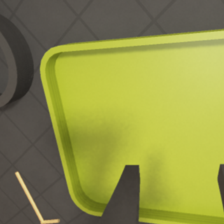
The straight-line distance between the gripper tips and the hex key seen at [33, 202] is 30 cm.
